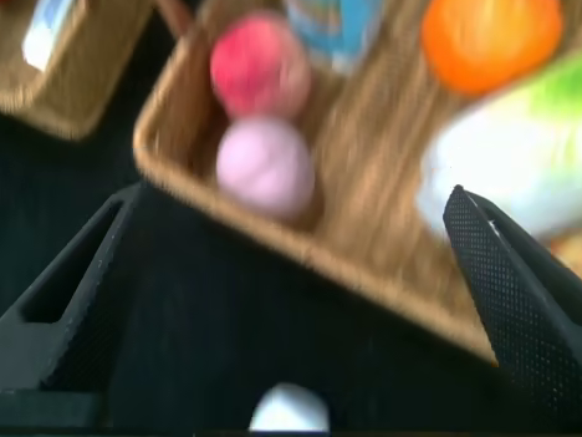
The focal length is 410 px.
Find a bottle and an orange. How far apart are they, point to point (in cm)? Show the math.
Bottle: pixel (335, 14), depth ≈ 23.8 cm
Orange: pixel (491, 28), depth ≈ 22.6 cm
Offset across the image ≈ 8.8 cm
Depth offset = 23.8 − 22.6 = 1.2 cm
Total distance = √(offset across the image² + depth offset²) = √(8.8² + 1.2²) = 8.9 cm
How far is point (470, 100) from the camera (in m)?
0.28
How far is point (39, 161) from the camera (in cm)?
34.5
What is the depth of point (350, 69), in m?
0.30
